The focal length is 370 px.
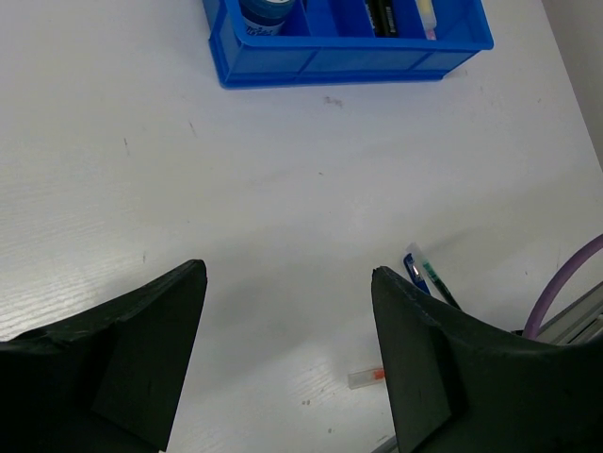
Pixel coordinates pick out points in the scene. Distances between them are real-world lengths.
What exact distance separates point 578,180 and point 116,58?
739 mm

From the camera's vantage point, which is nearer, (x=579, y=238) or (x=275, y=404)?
(x=275, y=404)

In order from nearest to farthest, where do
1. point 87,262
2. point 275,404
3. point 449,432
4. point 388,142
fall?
point 449,432 → point 87,262 → point 275,404 → point 388,142

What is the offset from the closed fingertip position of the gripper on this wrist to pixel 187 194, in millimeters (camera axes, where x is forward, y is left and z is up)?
(203, 103, 50)

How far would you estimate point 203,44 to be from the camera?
1.262 feet

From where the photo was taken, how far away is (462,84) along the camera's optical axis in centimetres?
55.6

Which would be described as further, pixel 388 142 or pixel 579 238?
pixel 579 238

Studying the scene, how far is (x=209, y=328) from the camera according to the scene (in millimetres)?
342

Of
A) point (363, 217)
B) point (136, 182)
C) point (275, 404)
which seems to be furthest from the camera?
point (363, 217)

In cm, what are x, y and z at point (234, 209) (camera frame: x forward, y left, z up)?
(37.1, 6.7, 2.1)

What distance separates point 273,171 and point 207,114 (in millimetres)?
88

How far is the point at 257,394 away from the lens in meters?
0.351

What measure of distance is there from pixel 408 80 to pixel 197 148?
0.310 meters

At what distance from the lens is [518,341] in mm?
74

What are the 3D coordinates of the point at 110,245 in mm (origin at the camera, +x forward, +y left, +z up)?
(317, 165, -14)

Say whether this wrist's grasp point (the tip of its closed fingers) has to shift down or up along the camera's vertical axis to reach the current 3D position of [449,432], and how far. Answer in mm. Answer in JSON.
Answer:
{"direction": "down", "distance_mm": 24}

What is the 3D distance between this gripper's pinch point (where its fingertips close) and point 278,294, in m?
0.232

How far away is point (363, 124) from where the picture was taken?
0.460 meters

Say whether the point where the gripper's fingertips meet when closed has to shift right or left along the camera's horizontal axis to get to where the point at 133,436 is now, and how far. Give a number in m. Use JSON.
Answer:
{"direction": "left", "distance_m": 0.035}

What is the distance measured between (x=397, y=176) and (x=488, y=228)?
0.172 metres

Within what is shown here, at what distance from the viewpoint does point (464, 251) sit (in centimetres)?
50.1

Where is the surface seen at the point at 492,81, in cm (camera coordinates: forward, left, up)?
(59.2, -30.8, 23.9)

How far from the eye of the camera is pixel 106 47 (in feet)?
1.123

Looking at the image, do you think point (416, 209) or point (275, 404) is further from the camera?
point (416, 209)

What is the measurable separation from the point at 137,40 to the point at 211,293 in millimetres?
255

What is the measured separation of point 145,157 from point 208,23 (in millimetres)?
167

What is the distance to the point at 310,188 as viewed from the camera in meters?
0.413
